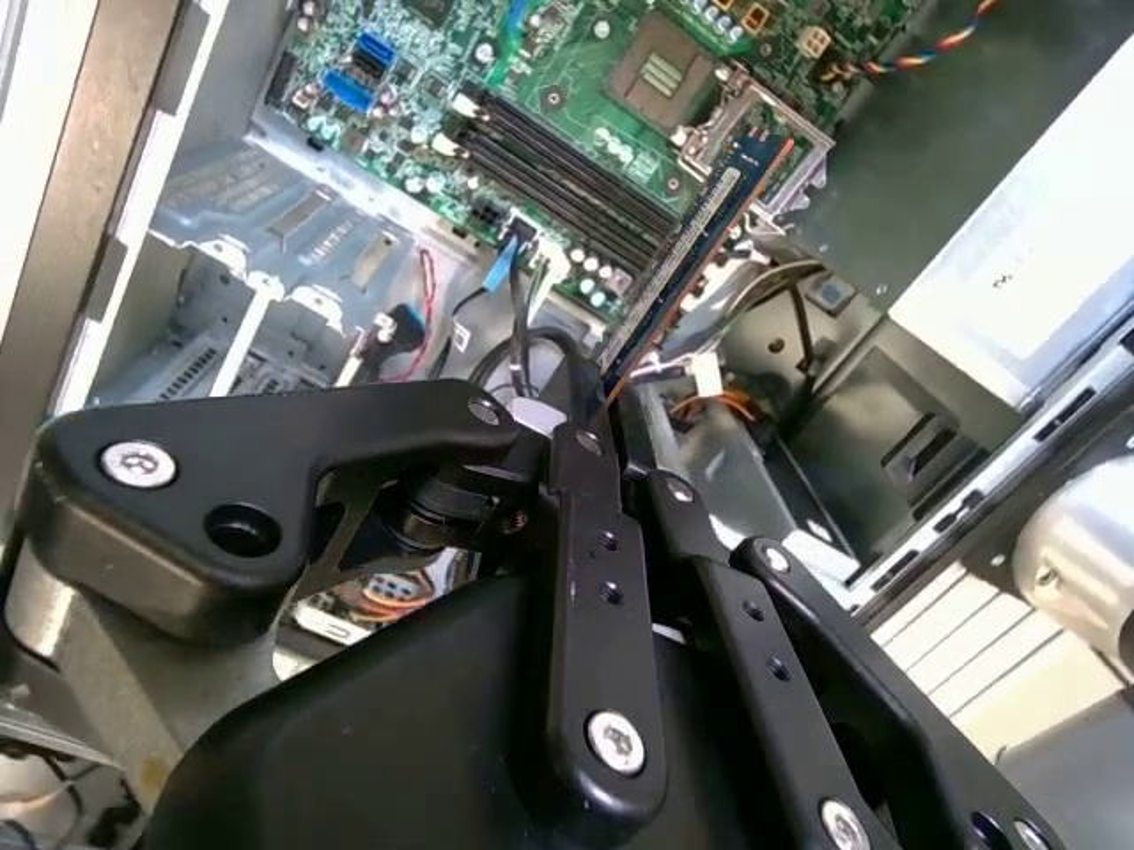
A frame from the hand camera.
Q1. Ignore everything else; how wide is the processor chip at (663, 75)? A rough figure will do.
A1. About 4 cm.

